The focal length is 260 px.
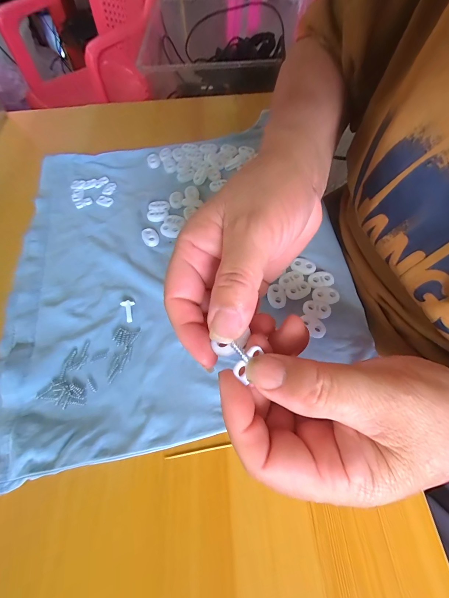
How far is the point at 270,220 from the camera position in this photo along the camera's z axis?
12.7cm

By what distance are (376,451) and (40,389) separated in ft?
0.71

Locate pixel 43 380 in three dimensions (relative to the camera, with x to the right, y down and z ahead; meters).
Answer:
(-0.136, 0.062, 0.198)

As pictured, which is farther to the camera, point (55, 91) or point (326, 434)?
point (55, 91)

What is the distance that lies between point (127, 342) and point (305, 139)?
0.619 feet

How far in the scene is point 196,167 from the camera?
12.18 inches

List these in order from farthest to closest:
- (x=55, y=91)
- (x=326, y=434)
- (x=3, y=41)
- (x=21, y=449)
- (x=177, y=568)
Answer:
(x=3, y=41) > (x=55, y=91) > (x=21, y=449) > (x=177, y=568) > (x=326, y=434)

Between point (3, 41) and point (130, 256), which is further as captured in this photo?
point (3, 41)

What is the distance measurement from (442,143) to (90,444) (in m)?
0.28

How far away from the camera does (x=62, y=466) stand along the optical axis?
16.5 centimetres

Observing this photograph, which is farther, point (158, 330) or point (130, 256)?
point (130, 256)

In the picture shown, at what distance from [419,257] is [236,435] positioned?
0.15 m

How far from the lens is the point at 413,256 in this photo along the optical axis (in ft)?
0.55

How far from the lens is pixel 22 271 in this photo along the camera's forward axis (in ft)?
0.81

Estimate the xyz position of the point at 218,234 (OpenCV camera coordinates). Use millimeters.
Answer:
(-3, -34, 141)

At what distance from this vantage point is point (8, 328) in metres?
0.22

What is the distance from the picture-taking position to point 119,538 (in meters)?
0.16

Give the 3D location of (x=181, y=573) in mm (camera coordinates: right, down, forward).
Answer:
(-24, 154, 148)

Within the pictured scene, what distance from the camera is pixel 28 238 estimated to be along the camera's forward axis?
260mm

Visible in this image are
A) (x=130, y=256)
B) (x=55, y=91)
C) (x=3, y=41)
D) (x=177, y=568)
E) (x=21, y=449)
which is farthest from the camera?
(x=3, y=41)

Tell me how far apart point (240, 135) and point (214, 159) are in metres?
0.06

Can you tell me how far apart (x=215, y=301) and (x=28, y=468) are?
0.16m

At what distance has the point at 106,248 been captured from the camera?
256 millimetres
